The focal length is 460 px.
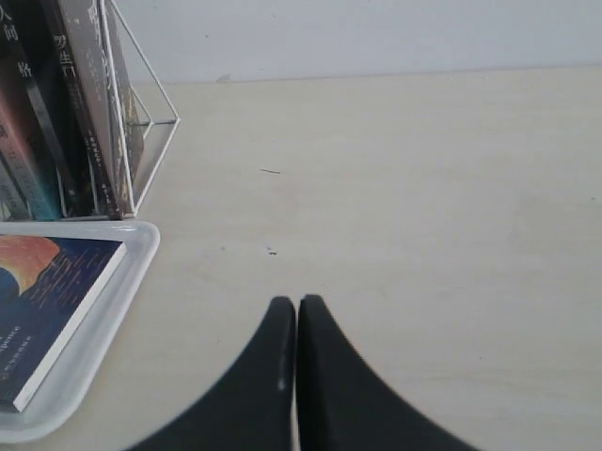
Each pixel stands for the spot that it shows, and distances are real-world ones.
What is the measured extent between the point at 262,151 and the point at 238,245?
15.0cm

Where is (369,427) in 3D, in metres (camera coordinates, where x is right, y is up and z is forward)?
(0.010, -0.031, 0.065)

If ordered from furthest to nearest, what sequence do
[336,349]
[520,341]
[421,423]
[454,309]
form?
[454,309], [520,341], [336,349], [421,423]

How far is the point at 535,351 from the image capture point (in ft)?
0.946

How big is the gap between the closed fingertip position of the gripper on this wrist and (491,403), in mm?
199

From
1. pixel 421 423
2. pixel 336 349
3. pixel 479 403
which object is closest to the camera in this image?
pixel 421 423

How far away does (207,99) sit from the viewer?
2.083 ft

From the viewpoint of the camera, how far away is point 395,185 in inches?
17.20

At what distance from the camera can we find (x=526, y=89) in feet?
1.841

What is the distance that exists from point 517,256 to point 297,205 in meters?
0.187

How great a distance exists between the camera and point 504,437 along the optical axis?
0.821 feet

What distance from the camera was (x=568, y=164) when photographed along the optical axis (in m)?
0.435

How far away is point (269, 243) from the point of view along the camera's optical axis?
391 mm

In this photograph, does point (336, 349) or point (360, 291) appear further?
point (360, 291)

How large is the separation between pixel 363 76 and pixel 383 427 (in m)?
0.618

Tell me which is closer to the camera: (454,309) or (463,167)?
(454,309)

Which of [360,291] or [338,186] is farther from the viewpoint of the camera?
[338,186]

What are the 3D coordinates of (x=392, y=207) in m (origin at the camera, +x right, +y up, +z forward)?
(0.083, -0.001, 0.413)

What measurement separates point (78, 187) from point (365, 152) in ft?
0.920

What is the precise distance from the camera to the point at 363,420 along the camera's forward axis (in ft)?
0.219

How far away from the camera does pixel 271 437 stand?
6.1 cm

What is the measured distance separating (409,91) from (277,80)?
18.9 centimetres

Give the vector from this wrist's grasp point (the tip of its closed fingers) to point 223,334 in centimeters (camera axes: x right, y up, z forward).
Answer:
(-5.2, -5.8, 20.2)

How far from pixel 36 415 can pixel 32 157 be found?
0.216m

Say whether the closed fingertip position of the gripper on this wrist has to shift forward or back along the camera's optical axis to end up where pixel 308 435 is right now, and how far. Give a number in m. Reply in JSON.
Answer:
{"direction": "back", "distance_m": 0.032}

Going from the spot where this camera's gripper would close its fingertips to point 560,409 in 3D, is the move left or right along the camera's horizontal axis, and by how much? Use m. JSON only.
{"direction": "right", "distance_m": 0.145}

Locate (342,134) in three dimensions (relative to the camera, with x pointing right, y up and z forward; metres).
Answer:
(0.049, 0.080, 0.522)
